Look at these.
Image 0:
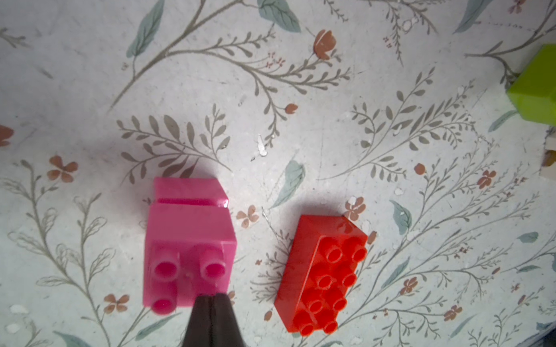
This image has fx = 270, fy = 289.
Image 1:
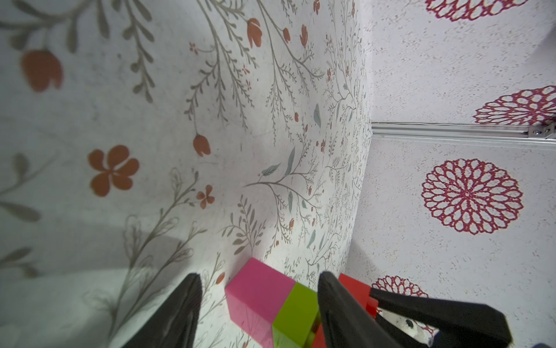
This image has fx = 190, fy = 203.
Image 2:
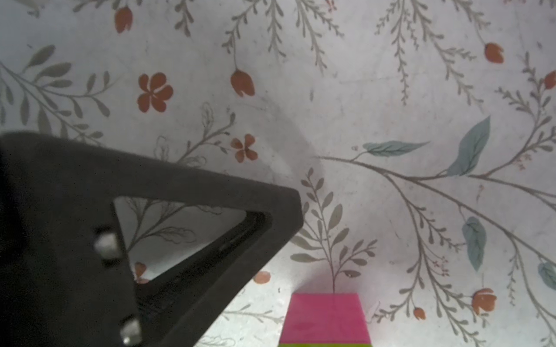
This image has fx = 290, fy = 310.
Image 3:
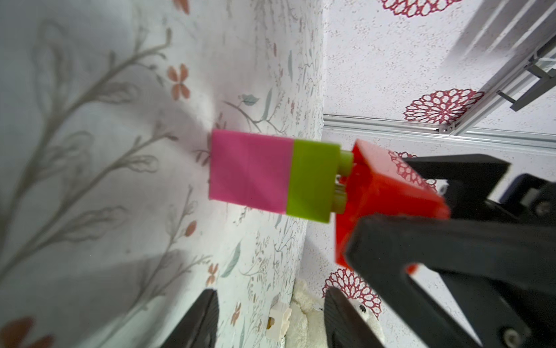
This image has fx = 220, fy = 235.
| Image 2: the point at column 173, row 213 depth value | 14.3 cm |
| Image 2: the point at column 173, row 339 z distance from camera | 7.9 cm |
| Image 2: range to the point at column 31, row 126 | 15.3 cm |
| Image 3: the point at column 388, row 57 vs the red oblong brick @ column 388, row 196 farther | The point at column 388, row 57 |
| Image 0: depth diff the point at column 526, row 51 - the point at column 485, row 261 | -7.9 cm |
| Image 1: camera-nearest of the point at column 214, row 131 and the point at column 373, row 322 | The point at column 373, row 322 |
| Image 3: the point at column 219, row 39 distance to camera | 9.5 cm |
